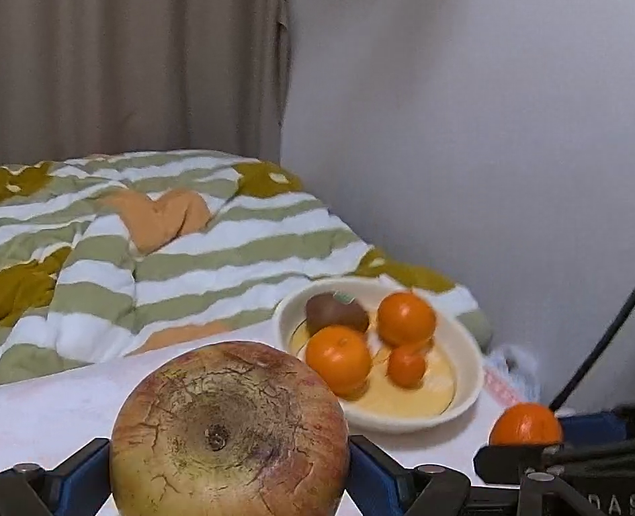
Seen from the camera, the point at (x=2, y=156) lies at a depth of 1.24m.
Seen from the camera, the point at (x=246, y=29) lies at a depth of 1.43m.
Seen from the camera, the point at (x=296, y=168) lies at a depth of 1.52m.
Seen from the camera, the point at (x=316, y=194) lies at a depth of 1.46m.
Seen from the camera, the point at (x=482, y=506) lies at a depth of 0.09m.
